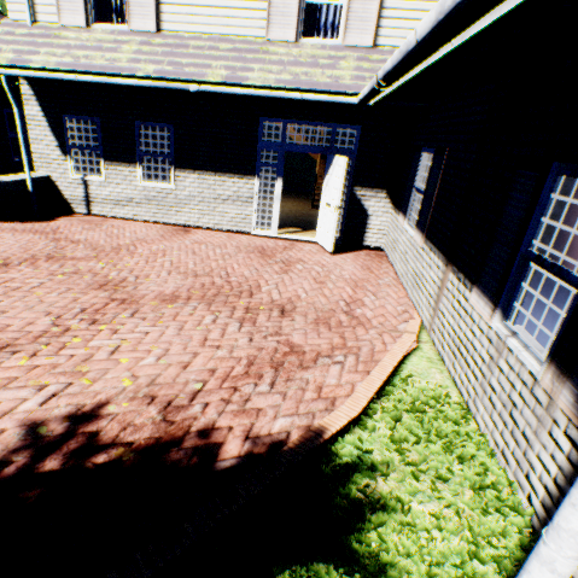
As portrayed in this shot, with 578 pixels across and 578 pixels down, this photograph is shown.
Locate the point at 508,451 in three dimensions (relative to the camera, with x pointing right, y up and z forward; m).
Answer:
(1.96, -1.48, 3.47)

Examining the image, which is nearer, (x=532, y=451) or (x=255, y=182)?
(x=532, y=451)

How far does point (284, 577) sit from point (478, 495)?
185 cm

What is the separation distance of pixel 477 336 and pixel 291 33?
26.9 feet

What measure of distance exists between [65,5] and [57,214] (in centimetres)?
494

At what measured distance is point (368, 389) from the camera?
14.3 ft

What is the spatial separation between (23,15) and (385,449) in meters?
12.6

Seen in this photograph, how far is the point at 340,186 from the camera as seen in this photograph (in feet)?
31.0

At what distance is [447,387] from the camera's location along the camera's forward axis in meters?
4.87

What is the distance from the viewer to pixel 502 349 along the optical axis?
389 cm

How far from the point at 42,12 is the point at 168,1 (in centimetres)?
317

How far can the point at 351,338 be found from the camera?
5667 millimetres

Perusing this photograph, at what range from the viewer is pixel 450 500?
120 inches

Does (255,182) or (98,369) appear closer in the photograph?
(98,369)

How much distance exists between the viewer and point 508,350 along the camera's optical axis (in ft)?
12.4

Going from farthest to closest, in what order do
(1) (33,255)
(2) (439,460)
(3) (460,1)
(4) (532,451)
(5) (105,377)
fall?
(1) (33,255)
(5) (105,377)
(2) (439,460)
(4) (532,451)
(3) (460,1)

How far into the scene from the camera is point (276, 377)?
4377mm

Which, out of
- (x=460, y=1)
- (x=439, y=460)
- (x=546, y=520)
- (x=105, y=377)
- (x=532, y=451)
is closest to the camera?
(x=460, y=1)

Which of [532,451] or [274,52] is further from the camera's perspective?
[274,52]

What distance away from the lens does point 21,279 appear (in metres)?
5.96

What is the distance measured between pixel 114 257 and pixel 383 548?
23.5ft

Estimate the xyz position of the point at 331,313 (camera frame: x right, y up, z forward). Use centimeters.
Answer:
(69, -44, 651)

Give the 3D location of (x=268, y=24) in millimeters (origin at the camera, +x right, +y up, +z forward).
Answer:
(-506, 5888, 9312)
